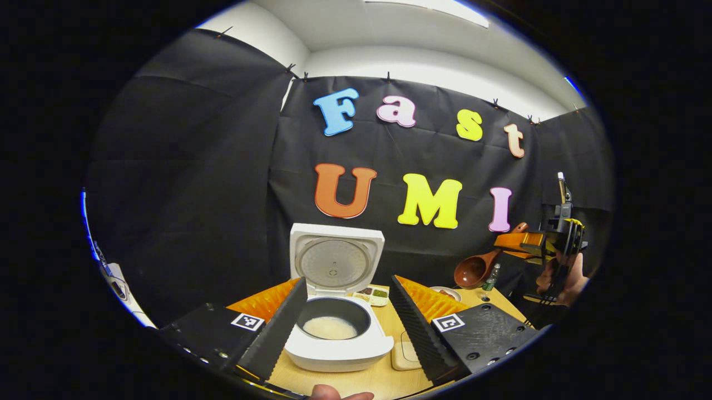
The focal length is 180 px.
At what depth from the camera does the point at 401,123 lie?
84.2 cm

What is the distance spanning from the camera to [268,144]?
81.3 centimetres

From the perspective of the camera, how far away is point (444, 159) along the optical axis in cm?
81.0

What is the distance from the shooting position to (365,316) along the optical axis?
36.5 centimetres

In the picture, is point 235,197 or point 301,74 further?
point 301,74

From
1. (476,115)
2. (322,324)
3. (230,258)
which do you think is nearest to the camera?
(322,324)

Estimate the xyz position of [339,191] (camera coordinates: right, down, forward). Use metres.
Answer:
(-0.080, -0.057, 0.884)

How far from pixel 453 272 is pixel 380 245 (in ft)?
2.255

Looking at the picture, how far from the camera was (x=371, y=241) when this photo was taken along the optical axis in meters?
0.406

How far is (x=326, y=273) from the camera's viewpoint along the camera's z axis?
43.5 centimetres

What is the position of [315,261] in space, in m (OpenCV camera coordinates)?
(-0.099, 0.174, 0.417)

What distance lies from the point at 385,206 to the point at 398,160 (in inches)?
10.63

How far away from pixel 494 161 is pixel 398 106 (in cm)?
64.9

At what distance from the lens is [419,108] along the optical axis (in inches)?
32.47

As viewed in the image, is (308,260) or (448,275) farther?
(448,275)

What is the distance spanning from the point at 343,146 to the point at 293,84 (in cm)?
62.9

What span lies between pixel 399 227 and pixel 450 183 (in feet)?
1.217

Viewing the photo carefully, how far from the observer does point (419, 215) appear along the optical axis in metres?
0.833

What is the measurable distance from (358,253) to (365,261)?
38mm

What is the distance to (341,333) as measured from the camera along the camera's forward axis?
1.154ft

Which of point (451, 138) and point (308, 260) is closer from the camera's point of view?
point (308, 260)

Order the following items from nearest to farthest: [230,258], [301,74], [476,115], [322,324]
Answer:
[322,324]
[230,258]
[476,115]
[301,74]

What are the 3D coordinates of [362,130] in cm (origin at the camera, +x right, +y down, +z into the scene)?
(4.2, -42.6, 87.4)
